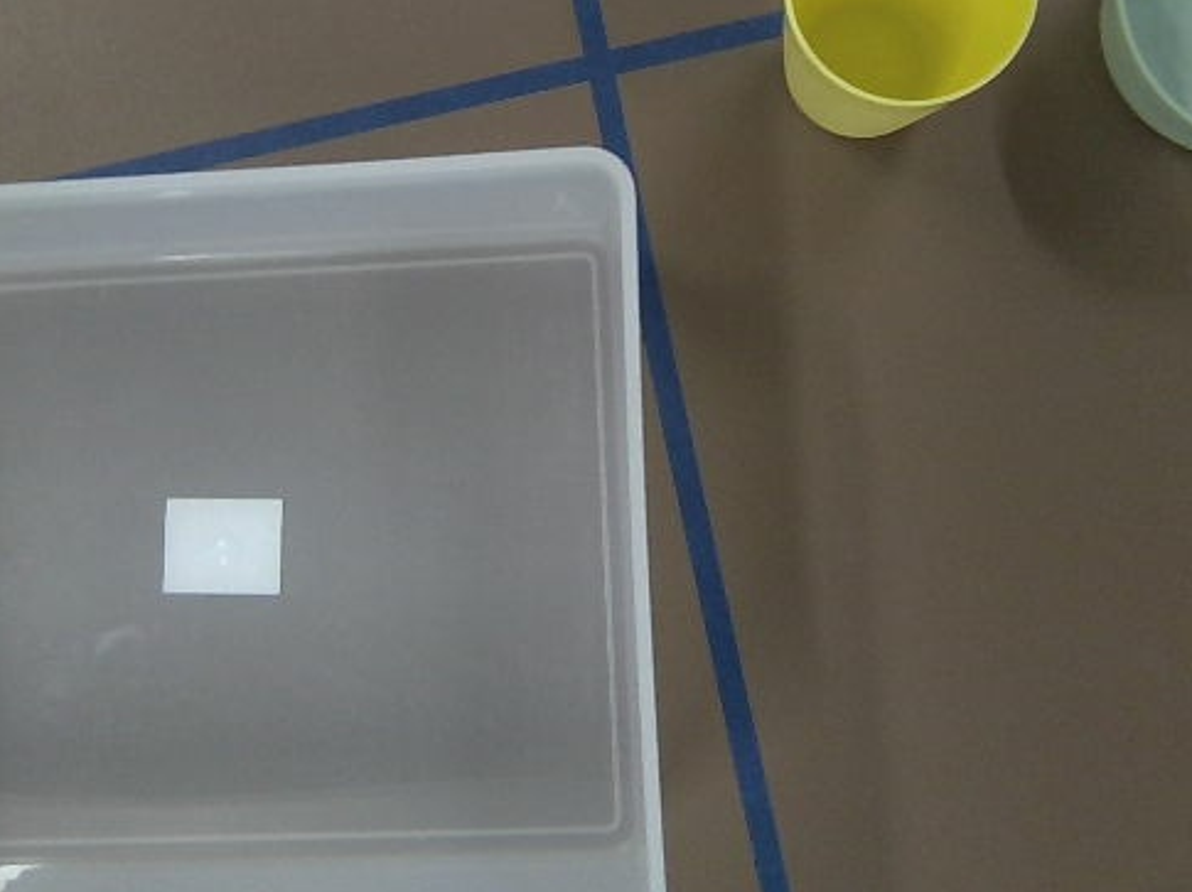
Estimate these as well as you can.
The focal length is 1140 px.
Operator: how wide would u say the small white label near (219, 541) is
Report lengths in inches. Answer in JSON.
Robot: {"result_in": 1.8}
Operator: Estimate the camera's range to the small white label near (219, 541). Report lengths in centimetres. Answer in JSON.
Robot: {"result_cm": 43.1}
